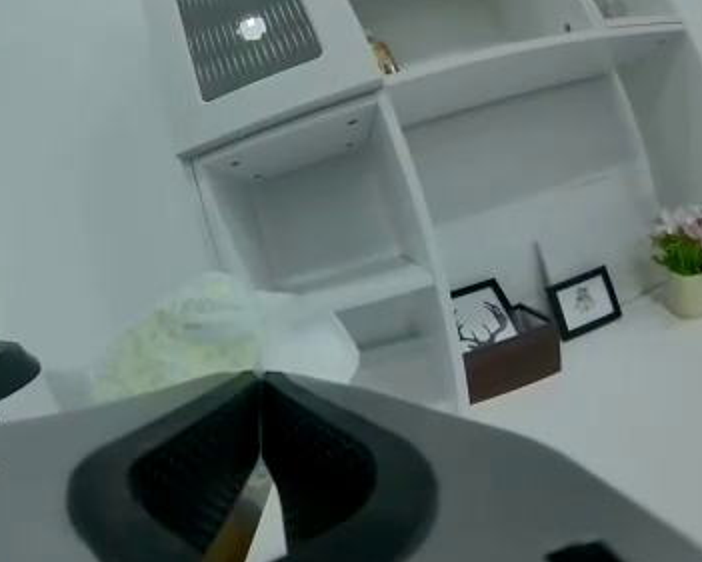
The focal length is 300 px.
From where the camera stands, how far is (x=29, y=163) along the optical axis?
1.888ft

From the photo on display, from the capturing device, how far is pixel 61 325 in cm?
67.6

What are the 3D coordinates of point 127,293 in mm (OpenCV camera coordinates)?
(-578, 52, 656)

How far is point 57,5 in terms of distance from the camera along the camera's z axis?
0.46 meters

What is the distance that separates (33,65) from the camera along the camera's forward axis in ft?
1.65

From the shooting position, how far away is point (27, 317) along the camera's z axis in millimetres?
672

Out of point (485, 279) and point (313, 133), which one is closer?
point (313, 133)

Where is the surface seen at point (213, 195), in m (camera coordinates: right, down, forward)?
(-0.188, -0.117, 0.374)

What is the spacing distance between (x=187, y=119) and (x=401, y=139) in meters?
0.29

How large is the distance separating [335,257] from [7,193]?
46.10 inches

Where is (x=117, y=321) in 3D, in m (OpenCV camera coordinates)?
(-0.624, 0.135, 0.671)

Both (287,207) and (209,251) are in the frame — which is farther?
(287,207)

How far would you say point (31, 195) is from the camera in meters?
0.60

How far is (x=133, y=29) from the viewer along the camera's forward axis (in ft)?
1.69

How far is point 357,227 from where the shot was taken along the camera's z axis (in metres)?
0.62

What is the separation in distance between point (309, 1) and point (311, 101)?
0.16 metres

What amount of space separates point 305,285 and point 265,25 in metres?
0.47

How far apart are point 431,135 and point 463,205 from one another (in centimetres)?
16.1

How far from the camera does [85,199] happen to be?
1.992 ft

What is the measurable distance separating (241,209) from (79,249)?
1.943 feet

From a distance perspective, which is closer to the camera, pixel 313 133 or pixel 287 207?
pixel 313 133
